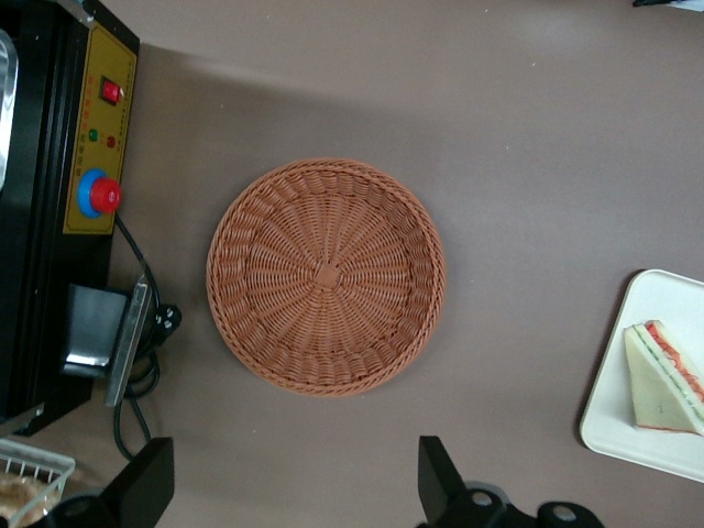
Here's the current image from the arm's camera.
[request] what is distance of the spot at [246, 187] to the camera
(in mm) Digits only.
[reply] 509
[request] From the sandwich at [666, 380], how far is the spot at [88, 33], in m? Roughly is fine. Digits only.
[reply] 0.77
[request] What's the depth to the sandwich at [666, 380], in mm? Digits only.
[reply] 529
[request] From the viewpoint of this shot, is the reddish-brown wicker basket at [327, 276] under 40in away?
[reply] yes
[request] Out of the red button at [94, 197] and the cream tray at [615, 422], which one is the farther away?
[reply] cream tray
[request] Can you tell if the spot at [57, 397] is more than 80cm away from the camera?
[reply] no
